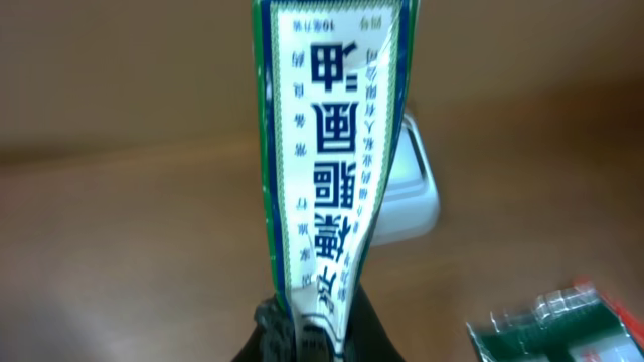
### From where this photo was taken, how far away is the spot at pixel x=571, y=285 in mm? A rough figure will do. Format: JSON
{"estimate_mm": 357}

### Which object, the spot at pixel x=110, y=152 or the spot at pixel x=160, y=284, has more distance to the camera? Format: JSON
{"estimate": "spot at pixel x=110, y=152"}

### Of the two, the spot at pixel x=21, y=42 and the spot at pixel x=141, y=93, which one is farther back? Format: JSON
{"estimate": "spot at pixel x=141, y=93"}

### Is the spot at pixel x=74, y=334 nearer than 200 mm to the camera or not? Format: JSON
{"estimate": false}

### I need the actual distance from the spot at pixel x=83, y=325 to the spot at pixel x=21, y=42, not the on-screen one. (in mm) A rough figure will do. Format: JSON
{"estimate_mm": 290}

